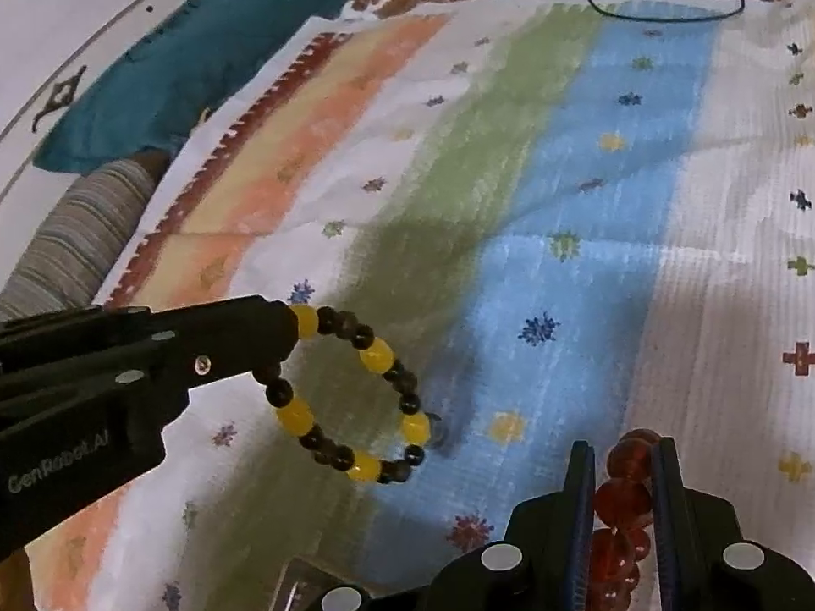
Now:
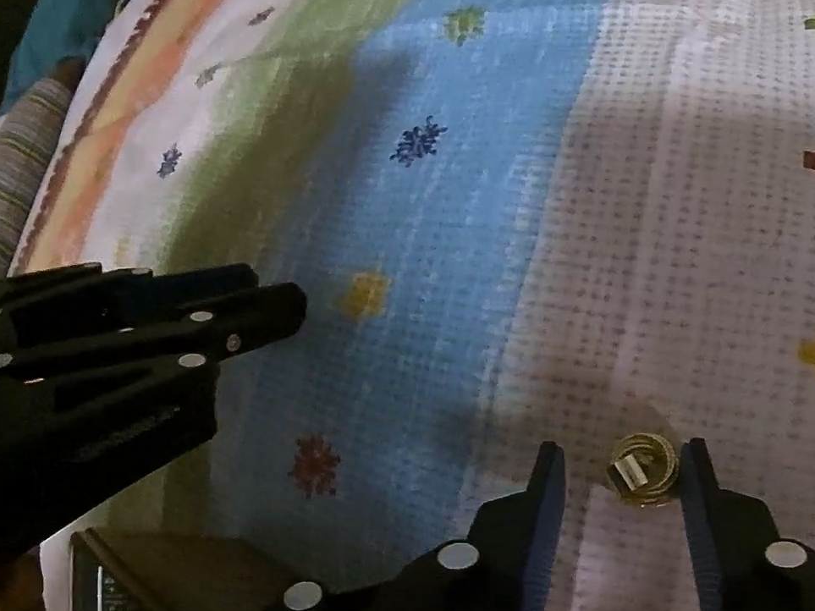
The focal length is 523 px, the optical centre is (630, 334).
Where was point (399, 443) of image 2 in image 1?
hidden
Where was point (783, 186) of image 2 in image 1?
[770, 374]
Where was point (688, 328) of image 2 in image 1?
[717, 455]
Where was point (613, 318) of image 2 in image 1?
hidden
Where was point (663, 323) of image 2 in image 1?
[703, 452]
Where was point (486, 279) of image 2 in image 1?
[596, 424]
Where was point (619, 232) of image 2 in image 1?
[677, 400]
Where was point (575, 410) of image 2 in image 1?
hidden
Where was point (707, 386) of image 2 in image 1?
[728, 485]
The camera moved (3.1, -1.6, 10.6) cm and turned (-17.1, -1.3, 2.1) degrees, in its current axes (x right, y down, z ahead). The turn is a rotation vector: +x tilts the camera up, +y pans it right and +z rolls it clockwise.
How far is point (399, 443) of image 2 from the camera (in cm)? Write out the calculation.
Match in image 1: hidden, so can't triangulate
Depth ≈ 13.8 cm
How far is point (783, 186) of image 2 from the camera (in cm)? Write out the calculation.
Match in image 1: (770, 374)
Lens distortion: too large to triangulate
Depth ≈ 14.1 cm
